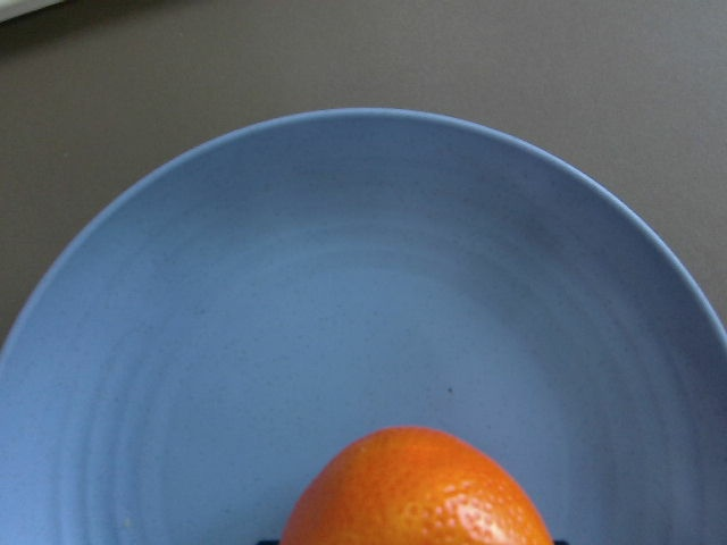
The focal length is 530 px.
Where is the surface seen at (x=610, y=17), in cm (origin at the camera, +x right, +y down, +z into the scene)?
(9.5, -9.8, 20.2)

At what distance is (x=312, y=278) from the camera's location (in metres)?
0.18

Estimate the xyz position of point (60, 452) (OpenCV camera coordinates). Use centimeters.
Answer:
(-9.4, 5.6, 16.2)

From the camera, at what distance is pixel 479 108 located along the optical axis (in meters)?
0.20

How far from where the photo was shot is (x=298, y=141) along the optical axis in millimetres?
166

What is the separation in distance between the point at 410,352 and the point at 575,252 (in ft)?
0.21

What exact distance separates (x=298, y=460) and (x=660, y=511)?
0.12 m

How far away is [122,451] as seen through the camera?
169mm

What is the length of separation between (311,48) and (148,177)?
0.08 metres

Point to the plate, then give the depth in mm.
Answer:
[341,285], 182 mm

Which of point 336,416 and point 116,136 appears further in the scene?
point 116,136

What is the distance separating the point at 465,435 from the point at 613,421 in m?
0.05

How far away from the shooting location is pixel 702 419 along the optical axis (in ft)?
0.52

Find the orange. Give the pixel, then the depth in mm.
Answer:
(419, 491), 111 mm

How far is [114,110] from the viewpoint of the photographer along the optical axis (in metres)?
0.20

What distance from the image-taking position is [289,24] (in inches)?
8.01

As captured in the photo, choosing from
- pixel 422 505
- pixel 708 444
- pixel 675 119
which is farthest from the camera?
pixel 675 119

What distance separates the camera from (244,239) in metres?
0.18

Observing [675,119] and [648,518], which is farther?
[675,119]
